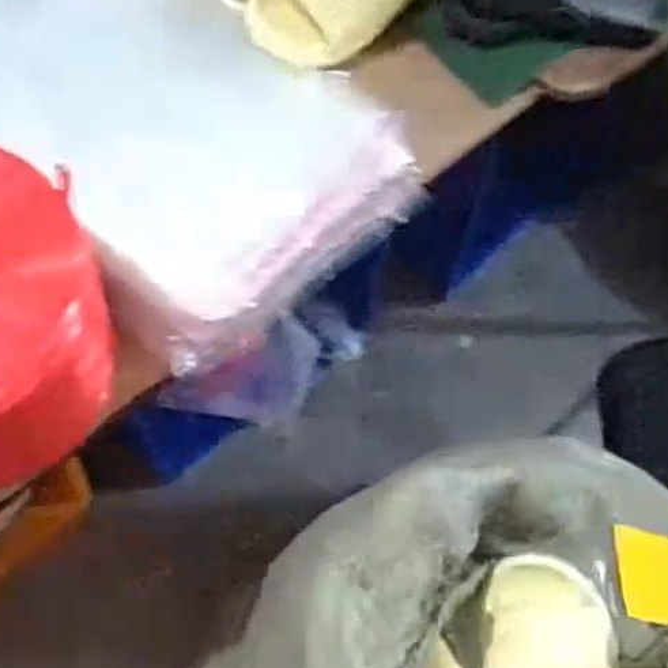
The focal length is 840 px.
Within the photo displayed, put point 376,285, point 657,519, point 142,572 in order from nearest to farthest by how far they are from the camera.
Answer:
point 657,519 → point 142,572 → point 376,285

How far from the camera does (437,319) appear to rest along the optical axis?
1560mm

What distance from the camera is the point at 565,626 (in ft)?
1.98

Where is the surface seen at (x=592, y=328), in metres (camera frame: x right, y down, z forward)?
(0.478, 0.005, 1.597)

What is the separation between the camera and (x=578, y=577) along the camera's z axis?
0.63 meters

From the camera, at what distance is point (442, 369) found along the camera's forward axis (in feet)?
5.18

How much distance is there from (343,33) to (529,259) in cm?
77.2

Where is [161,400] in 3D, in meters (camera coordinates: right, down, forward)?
(-0.282, 0.117, 1.362)

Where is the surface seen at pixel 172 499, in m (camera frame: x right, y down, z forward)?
(-0.278, 0.291, 1.406)

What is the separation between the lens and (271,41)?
90.6cm

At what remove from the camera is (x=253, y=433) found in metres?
1.47

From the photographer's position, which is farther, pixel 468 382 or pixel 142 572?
pixel 468 382

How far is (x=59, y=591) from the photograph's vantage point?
1.29m

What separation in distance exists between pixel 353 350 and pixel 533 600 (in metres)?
0.94

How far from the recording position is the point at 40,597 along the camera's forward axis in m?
1.28

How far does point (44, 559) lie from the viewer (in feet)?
4.22

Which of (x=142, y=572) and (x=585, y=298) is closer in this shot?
(x=142, y=572)

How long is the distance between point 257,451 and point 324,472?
14.5 cm

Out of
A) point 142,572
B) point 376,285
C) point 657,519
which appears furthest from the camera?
point 376,285

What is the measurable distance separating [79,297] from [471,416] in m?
1.05

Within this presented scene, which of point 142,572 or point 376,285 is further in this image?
point 376,285

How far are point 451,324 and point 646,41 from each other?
661 millimetres
